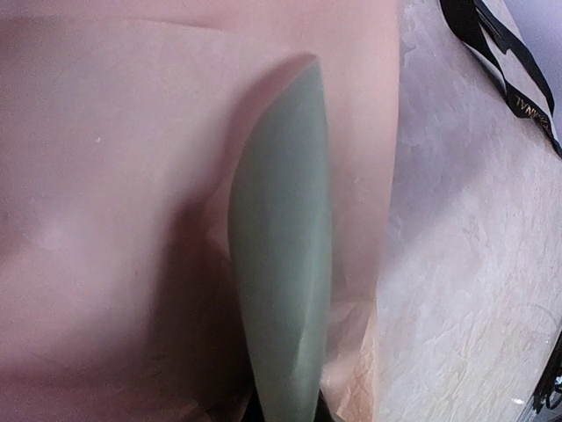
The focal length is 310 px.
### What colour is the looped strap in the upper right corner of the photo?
The looped strap is black.

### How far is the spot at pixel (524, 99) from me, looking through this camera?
Seen from the camera, the spot at pixel (524, 99) lies at a depth of 22.6 cm.

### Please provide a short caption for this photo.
A tapered, blade-like object is seen from above against sheet-like material, with a looped strap near the corner.

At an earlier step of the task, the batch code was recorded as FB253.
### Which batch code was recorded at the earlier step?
Batch code FB253

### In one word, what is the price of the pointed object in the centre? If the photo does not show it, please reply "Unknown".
Unknown

